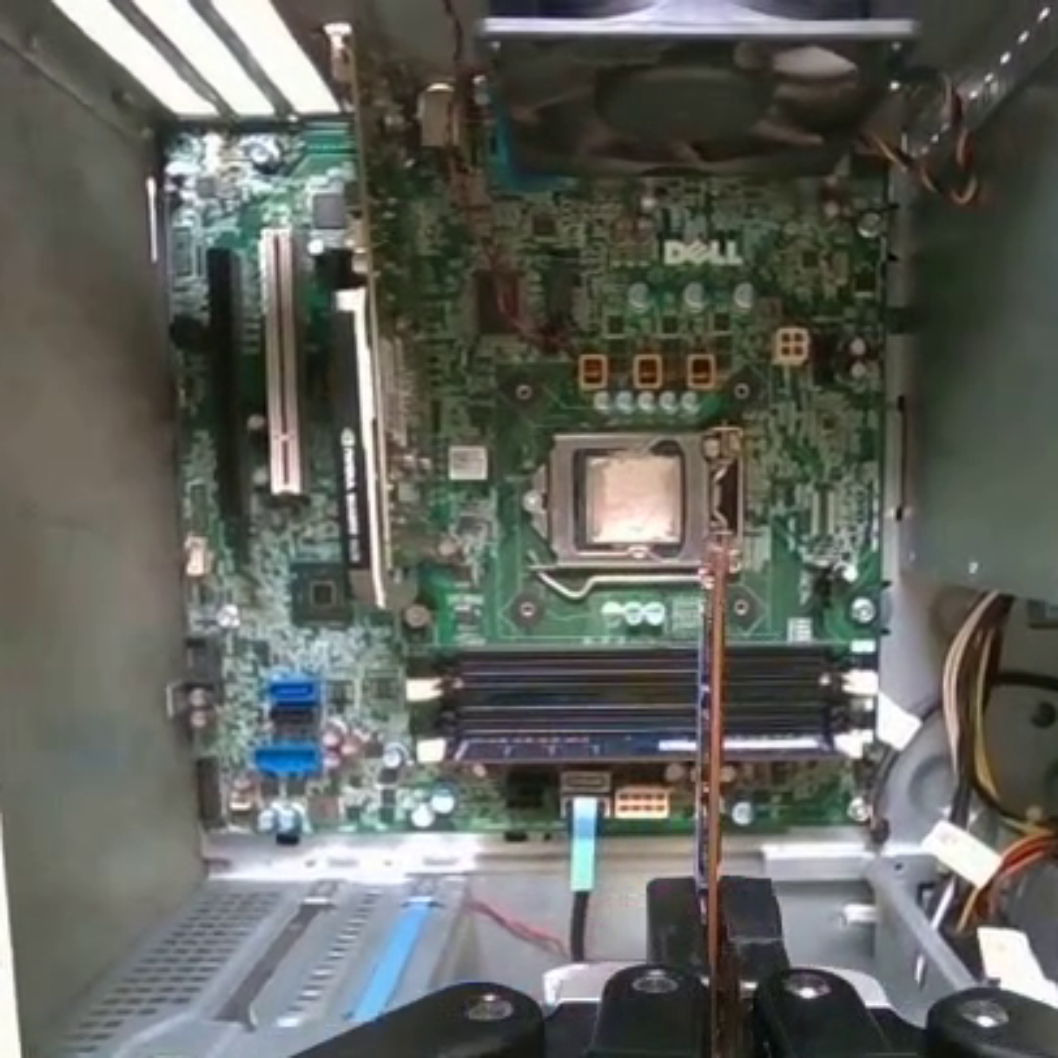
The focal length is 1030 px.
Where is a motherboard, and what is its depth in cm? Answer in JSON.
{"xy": [488, 392], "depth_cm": 35.7}
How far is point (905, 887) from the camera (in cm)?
38.5
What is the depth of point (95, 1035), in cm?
26.8
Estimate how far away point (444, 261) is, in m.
0.351
